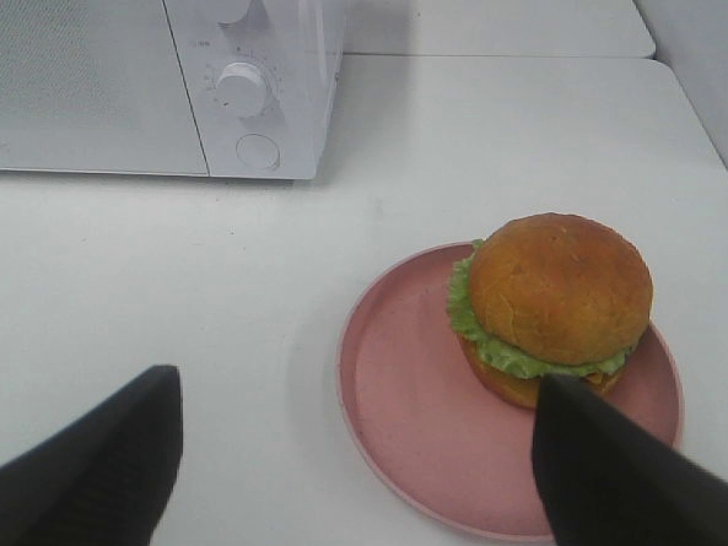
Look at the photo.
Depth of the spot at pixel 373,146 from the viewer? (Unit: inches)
22.4 inches

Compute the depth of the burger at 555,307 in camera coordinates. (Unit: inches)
11.7 inches

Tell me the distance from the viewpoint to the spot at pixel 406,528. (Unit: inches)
13.6 inches

